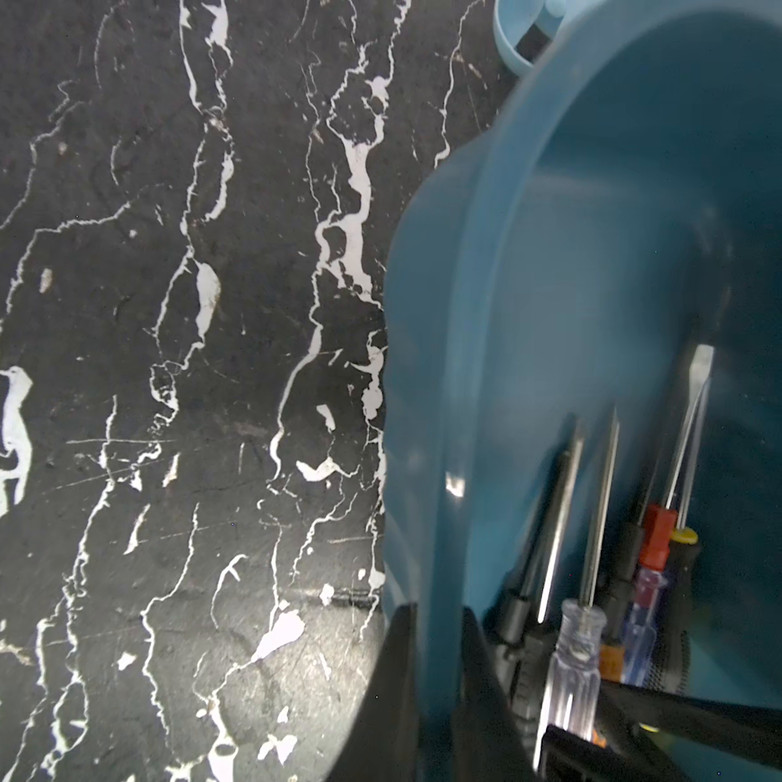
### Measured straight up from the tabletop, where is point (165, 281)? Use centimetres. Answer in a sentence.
Point (165, 281) is 0.0 cm above the tabletop.

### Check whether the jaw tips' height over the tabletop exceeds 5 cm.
Yep

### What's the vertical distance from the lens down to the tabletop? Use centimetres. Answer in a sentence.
The camera is 18.6 cm above the tabletop.

